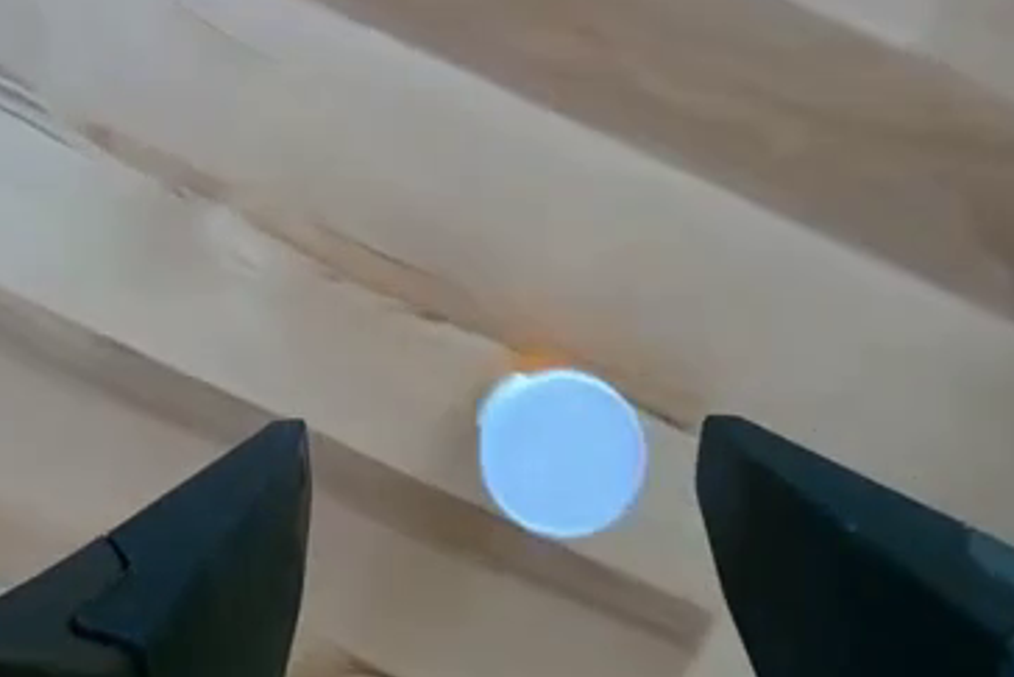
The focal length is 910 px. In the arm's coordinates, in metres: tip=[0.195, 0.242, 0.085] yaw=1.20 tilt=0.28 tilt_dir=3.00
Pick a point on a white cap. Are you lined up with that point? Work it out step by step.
White cap: at (561, 436)
Spot straight below the gripper: (514, 395)
Error right in the picture ≈ 0.008 m
Error up in the picture ≈ -0.006 m
Picture right, in the arm's axes = (cos(yaw), sin(yaw)) = (cos(1.20), sin(1.20)) = (0.362, 0.932)
Picture up, in the arm's axes = (-sin(yaw), cos(yaw)) = (-0.932, 0.362)
Move = error right × picture right + error up × picture up = 0.008 × (0.362, 0.932) + (-0.006) × (-0.932, 0.362) = (0.008, 0.005) m
Target = tip + move = (0.195, 0.242) + (0.008, 0.005) = (0.203, 0.247) m
Length of the move = √(0.008² + 0.005²) = 0.009 m
Lined up (within 0.02 m)? 0.009 < 0.02, so yes
